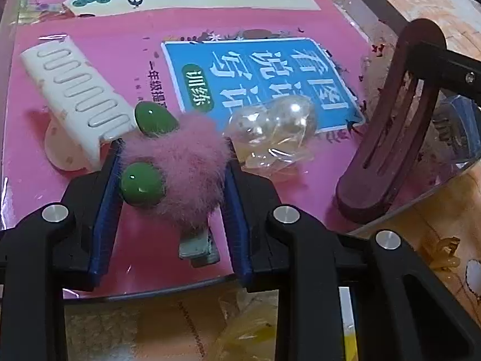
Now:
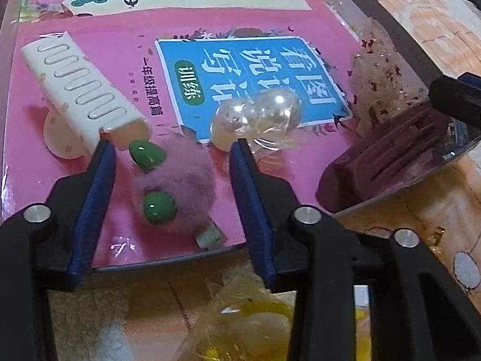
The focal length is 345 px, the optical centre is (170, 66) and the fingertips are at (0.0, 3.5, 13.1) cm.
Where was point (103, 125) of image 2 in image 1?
[104, 133]
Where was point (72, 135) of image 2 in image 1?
[71, 144]
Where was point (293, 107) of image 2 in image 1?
[309, 116]
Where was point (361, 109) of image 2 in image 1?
[373, 114]
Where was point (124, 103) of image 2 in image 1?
[126, 110]
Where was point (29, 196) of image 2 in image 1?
[34, 206]
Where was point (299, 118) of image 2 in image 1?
[314, 126]
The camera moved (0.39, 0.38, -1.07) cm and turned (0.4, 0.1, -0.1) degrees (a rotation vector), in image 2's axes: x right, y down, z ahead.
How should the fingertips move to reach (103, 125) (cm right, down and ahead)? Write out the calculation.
Match in image 1: (104, 133)
Lens distortion: too large to triangulate
Estimated depth ~ 12.9 cm
Right of the camera = (x - centre x) * depth / focal length = (103 - 170) * 12.9 / 345 = -2.5 cm
Down from the camera = (y - centre y) * depth / focal length = (125 - 66) * 12.9 / 345 = 2.2 cm
From the fingertips = (right, down, depth) - fingertips = (-2.5, 2.2, 12.9) - (0.0, 3.5, 13.1) = (-2.5, -1.3, -0.2) cm
If I closed now, would that point be between the fingertips? maybe
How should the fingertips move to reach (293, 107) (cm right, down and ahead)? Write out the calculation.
Match in image 1: (309, 116)
Lens distortion: too large to triangulate
Estimated depth ~ 15.9 cm
Right of the camera ~ 6.0 cm
Down from the camera ~ 2.0 cm
From the fingertips = (right, down, depth) - fingertips = (6.0, 2.0, 15.9) - (0.0, 3.5, 13.1) = (6.0, -1.5, 2.8) cm
If I closed now, would that point be between the fingertips? no
